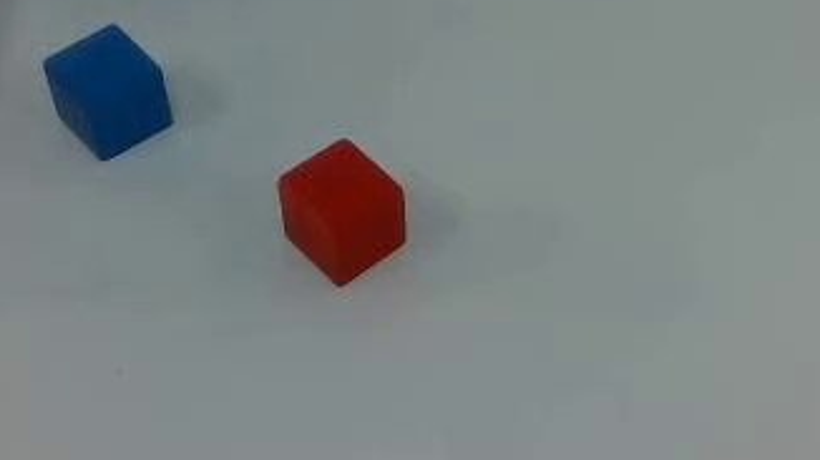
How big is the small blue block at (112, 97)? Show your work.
Real size ~ 3.8 cm
Endpoints: (82, 41), (135, 141)
Apparent size = sqrt((135 - 82)**2 + (141 - 41)**2) = 113 px
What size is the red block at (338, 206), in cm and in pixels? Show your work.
Real size ~ 4.0 cm
Endpoints: (299, 167), (386, 254)
Apparent size = sqrt((386 - 299)**2 + (254 - 167)**2) = 123 px
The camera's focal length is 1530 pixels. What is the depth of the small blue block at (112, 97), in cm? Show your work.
Distance = focal length * real size / apparent size = 1530 * 3.8 / 113 = 51.5 cm
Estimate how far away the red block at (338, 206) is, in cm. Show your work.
Distance = focal length * real size / apparent size = 1530 * 4.0 / 123 = 49.8 cm
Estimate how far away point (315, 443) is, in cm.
45.0
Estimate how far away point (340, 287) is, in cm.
48.7
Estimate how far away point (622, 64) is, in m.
0.55
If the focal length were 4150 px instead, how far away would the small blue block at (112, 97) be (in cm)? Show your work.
Distance = focal length * real size / apparent size = 4150 * 3.8 / 113 = 139.6 cm
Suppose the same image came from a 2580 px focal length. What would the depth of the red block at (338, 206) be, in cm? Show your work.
Distance = focal length * real size / apparent size = 2580 * 4.0 / 123 = 83.9 cm
